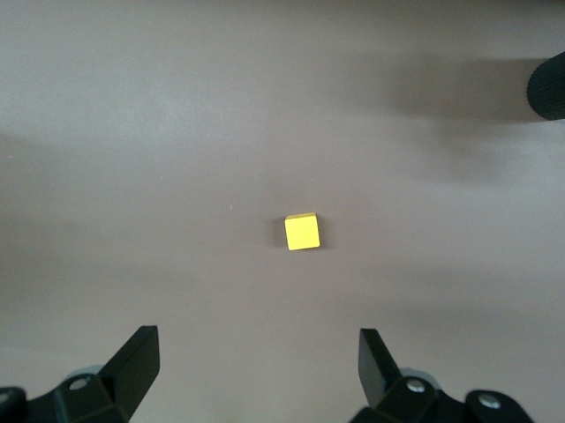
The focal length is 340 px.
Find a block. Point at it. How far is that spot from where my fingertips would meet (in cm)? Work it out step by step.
Where the fingertips would meet: at (262, 337), depth ≈ 16.4 cm
Block: at (302, 231), depth ≈ 53.5 cm
Forward = object depth - fingertip depth = 53.5 - 16.4 = 37.1 cm
Right of the fingertips ≈ 3.8 cm
Down from the fingertips ≈ -3.1 cm
Distance = sqrt(forward^2 + right^2 + down^2) = sqrt(37.1^2 + 3.8^2 + (-3.1)^2) = 37.4 cm
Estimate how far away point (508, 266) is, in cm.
57.3
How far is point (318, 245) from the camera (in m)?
0.539
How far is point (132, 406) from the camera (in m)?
0.123
